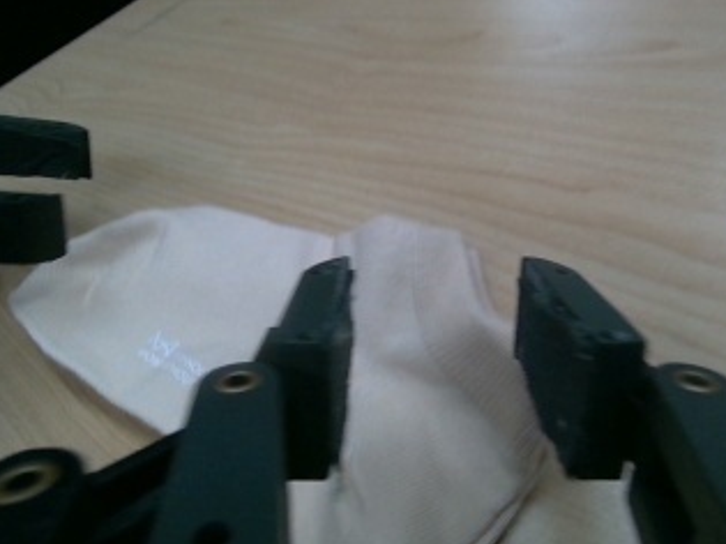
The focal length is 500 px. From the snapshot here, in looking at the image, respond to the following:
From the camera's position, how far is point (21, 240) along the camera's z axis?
17.0 centimetres

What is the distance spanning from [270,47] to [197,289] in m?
0.209

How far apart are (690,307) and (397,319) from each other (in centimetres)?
7.9

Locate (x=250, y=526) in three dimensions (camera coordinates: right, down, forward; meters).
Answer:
(-0.011, 0.024, 0.048)

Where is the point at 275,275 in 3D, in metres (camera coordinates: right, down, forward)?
(-0.030, 0.001, 0.174)

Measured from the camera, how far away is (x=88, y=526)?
0.190ft

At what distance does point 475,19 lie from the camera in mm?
267

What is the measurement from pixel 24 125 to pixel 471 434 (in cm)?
22.2

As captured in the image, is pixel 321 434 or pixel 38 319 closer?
pixel 321 434

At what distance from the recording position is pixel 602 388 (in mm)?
69

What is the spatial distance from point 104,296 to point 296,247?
0.236ft

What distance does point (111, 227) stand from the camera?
0.663 feet

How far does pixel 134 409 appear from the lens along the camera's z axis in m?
0.152

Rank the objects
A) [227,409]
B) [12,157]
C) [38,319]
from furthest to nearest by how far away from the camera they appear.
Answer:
1. [12,157]
2. [38,319]
3. [227,409]

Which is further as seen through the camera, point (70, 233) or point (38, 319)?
point (70, 233)

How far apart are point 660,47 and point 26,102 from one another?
424 mm

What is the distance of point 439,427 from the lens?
0.101 meters

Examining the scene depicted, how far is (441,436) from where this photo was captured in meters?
0.099

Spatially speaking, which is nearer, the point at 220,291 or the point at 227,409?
the point at 227,409

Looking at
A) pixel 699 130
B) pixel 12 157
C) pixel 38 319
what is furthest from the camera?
pixel 12 157

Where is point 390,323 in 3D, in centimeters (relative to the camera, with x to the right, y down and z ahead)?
(0.7, 1.3, 12.8)

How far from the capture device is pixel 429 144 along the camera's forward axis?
0.208m

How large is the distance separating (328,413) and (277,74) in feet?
0.860
